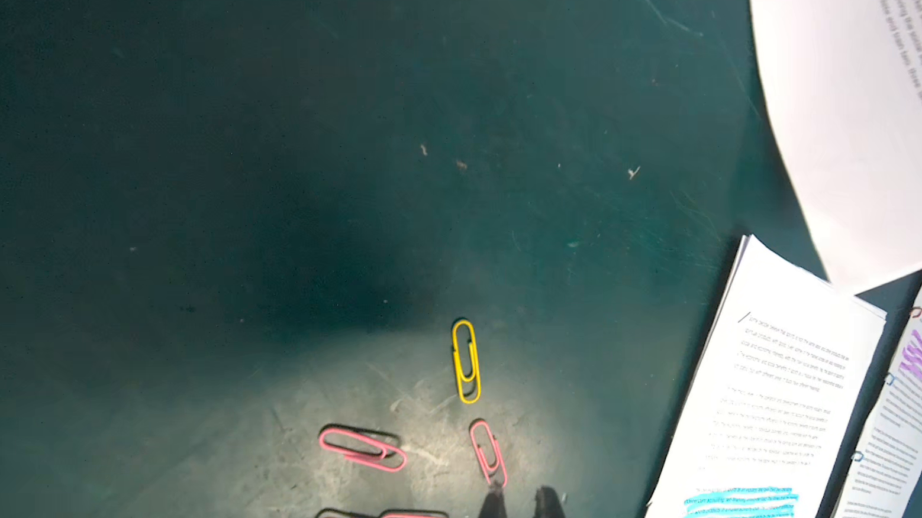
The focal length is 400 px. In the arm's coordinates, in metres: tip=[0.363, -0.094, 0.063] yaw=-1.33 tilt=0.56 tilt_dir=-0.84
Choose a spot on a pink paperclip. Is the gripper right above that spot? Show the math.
Pink paperclip: at (375, 460)
Spot straight below the gripper: (448, 397)
Error right in the image ≈ -0.026 m
Error up in the image ≈ -0.014 m
Image right, in the arm's axes = (cos(yaw), sin(yaw)) = (cos(-1.33), sin(-1.33)) = (0.238, -0.971)
Image up, in the arm's axes = (-sin(yaw), cos(yaw)) = (0.971, 0.238)
Move = error right × image right + error up × image up = -0.026 × (0.238, -0.971) + (-0.014) × (0.971, 0.238) = (-0.020, 0.022) m
Goal = tip + move = (0.363, -0.094) + (-0.020, 0.022) = (0.343, -0.072) m
Distance to move = √((-0.020)² + 0.022²) = 0.030 m
Lined up (within 0.02 m)? 0.030 ≥ 0.02, so no
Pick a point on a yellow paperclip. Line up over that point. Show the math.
Yellow paperclip: at (462, 379)
Spot straight below the gripper: (448, 397)
Error right in the image ≈ 0.004 m
Error up in the image ≈ 0.005 m
Image right, in the arm's axes = (cos(yaw), sin(yaw)) = (cos(-1.33), sin(-1.33)) = (0.238, -0.971)
Image up, in the arm's axes = (-sin(yaw), cos(yaw)) = (0.971, 0.238)
Move = error right × image right + error up × image up = 0.004 × (0.238, -0.971) + 0.005 × (0.971, 0.238) = (0.006, -0.003) m
Goal = tip + move = (0.363, -0.094) + (0.006, -0.003) = (0.369, -0.097) m
Distance to move = √(0.006² + (-0.003)²) = 0.007 m
Lined up before moving (within 0.02 m)? 0.007 < 0.02, so yes
